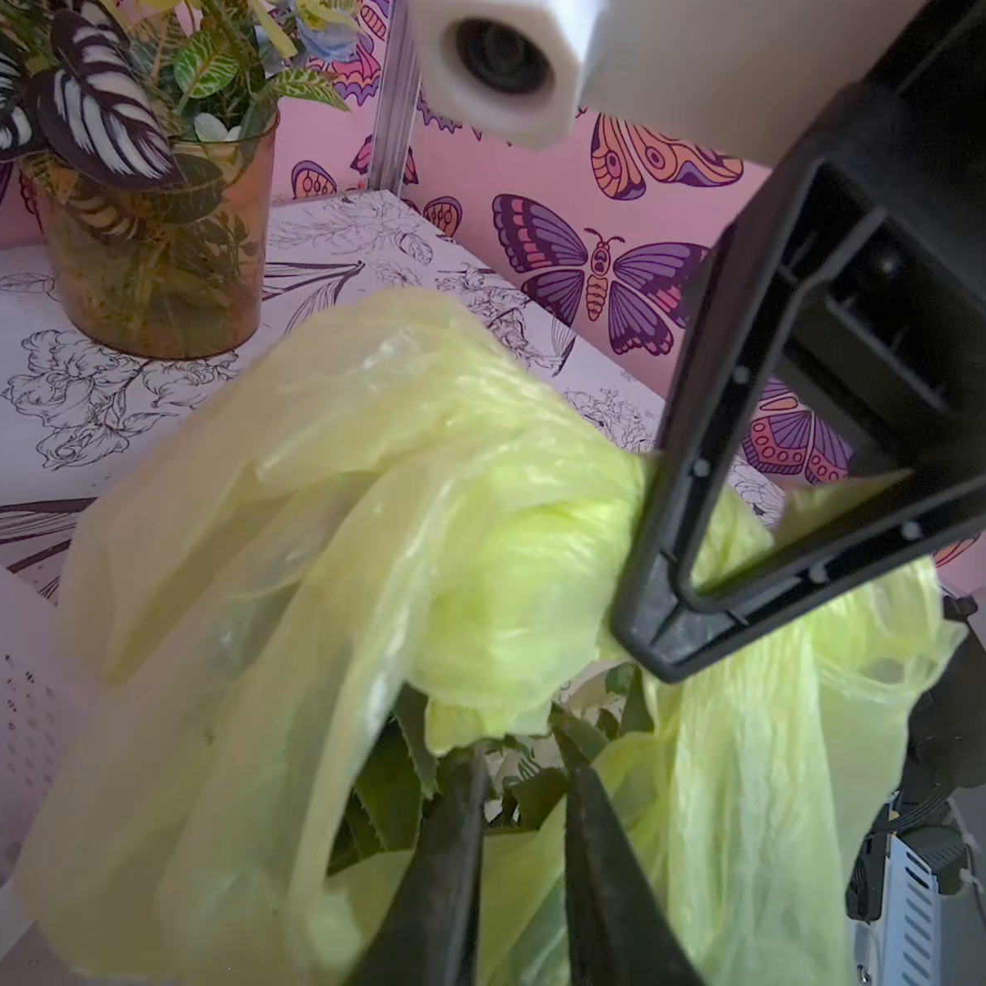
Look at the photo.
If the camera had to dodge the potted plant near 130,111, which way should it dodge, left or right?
Right.
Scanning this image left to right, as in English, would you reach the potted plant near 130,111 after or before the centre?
Before.
